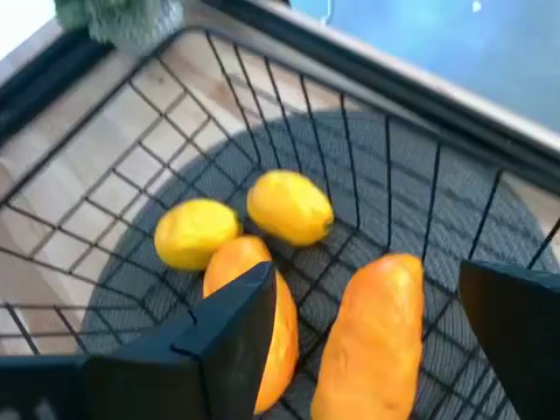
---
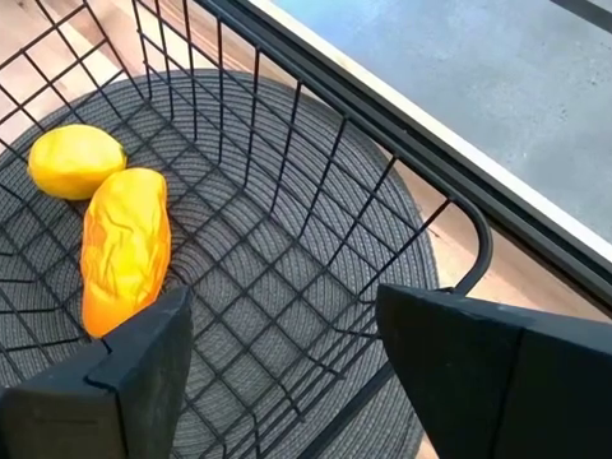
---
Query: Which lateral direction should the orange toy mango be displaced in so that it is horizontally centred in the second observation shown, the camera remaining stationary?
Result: right
